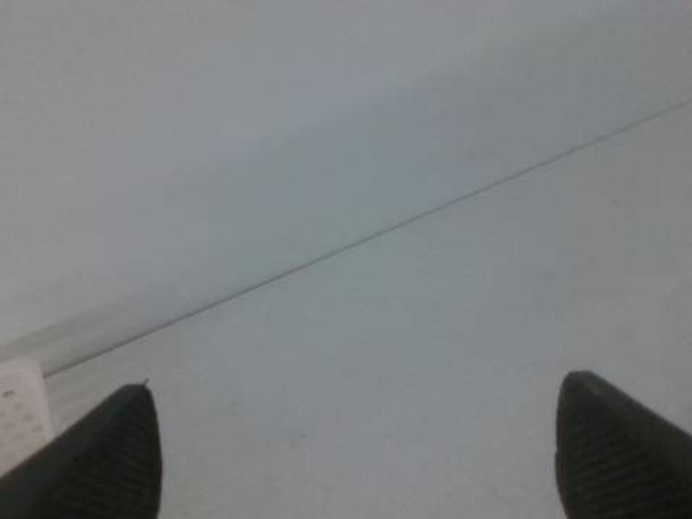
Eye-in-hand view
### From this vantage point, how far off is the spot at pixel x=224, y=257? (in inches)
26.0 inches from the camera.

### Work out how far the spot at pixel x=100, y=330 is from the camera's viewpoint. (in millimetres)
640 millimetres or so.

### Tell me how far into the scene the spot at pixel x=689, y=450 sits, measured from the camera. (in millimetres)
89 millimetres, roughly.

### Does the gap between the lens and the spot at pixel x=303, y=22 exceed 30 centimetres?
yep

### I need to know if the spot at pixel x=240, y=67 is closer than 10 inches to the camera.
nope

